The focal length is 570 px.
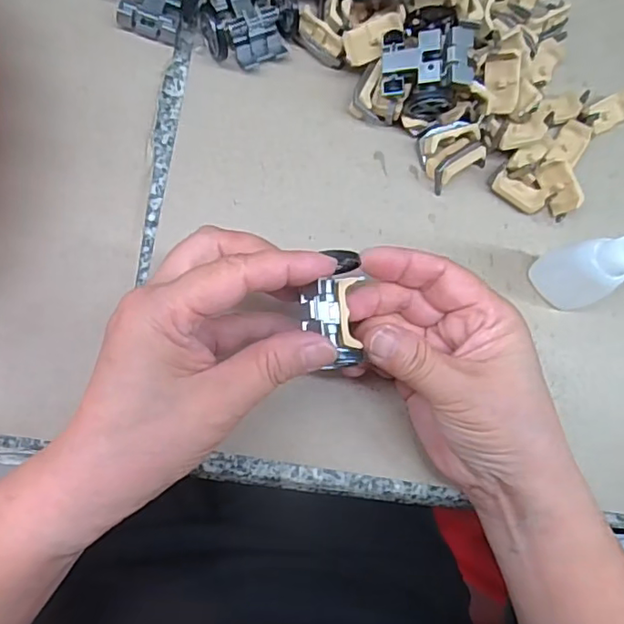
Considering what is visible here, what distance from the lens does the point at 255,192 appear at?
0.313 metres

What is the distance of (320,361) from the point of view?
22.3 centimetres

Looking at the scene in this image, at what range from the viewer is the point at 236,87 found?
0.322 m

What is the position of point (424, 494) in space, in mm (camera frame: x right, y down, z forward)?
(60, 98, 302)

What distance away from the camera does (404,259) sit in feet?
0.875

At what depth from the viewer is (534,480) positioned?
0.832ft

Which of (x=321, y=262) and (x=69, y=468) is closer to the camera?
(x=69, y=468)

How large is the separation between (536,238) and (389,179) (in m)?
0.093

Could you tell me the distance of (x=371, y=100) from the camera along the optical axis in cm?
32.0

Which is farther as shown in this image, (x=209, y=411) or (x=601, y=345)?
(x=601, y=345)

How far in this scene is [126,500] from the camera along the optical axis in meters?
0.205

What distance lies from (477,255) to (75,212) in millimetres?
222

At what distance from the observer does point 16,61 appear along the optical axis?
299 millimetres

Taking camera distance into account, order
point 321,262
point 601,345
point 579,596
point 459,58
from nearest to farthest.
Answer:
point 321,262 < point 579,596 < point 459,58 < point 601,345

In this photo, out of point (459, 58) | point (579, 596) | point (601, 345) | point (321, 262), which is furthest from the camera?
point (601, 345)

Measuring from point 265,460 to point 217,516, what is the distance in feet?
0.440

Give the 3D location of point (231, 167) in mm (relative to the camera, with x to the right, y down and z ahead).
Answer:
(-44, -79, 314)

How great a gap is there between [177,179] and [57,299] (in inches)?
3.51

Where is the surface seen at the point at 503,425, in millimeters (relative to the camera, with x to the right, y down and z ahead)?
(82, 49, 245)

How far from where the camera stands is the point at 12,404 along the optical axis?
10.51 inches

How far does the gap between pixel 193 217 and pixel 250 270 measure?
3.93 inches

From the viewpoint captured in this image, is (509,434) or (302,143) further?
(302,143)

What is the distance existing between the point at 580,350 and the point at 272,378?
0.203 m
